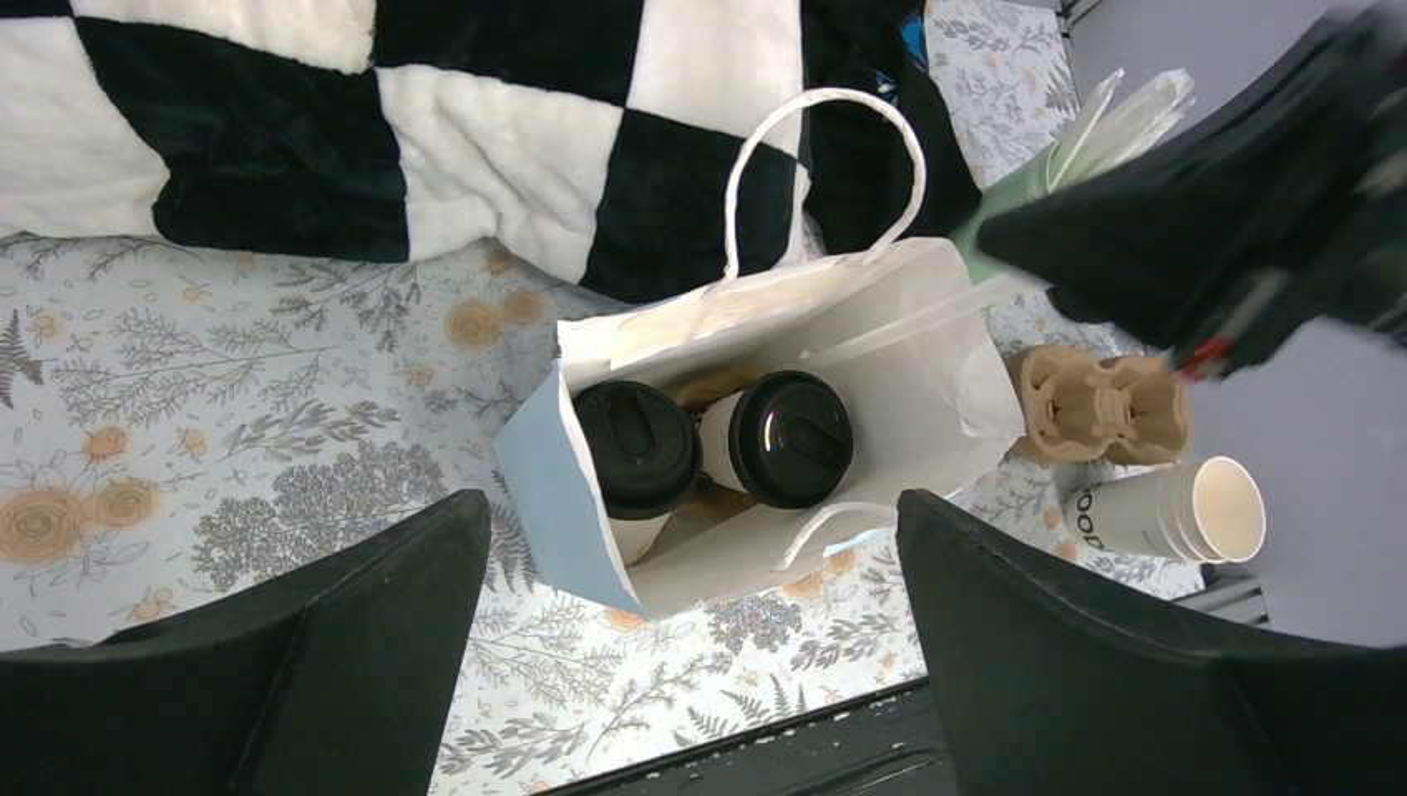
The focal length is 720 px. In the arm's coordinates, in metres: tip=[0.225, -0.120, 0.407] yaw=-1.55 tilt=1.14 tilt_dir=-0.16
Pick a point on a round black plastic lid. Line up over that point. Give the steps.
Round black plastic lid: at (637, 427)
Where the gripper would land: (491, 551)
Offset right in the picture ≈ 0.061 m
Offset up in the picture ≈ 0.068 m
Picture right, in the arm's axes = (cos(yaw), sin(yaw)) = (cos(-1.55), sin(-1.55)) = (0.021, -1.000)
Picture up, in the arm's axes = (-sin(yaw), cos(yaw)) = (1.000, 0.021)
Move = offset right * picture right + offset up * picture up = 0.061 * (0.021, -1.000) + 0.068 * (1.000, 0.021) = (0.069, -0.060) m
Goal = tip + move = (0.225, -0.120) + (0.069, -0.060) = (0.294, -0.180) m
Distance to move = sqrt(0.069^2 + (-0.060)^2) = 0.091 m
Lined up already (within 0.02 m)? 0.091 >= 0.02, so no
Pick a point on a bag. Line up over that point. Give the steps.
Bag: at (925, 388)
Where the gripper would land: (491, 551)
Offset right in the picture ≈ 0.212 m
Offset up in the picture ≈ 0.090 m
Picture right, in the arm's axes = (cos(yaw), sin(yaw)) = (cos(-1.55), sin(-1.55)) = (0.021, -1.000)
Picture up, in the arm's axes = (-sin(yaw), cos(yaw)) = (1.000, 0.021)
Move = offset right * picture right + offset up * picture up = 0.212 * (0.021, -1.000) + 0.090 * (1.000, 0.021) = (0.094, -0.210) m
Goal = tip + move = (0.225, -0.120) + (0.094, -0.210) = (0.319, -0.330) m
Distance to move = sqrt(0.094^2 + (-0.210)^2) = 0.230 m
Lined up already (within 0.02 m)? 0.230 >= 0.02, so no
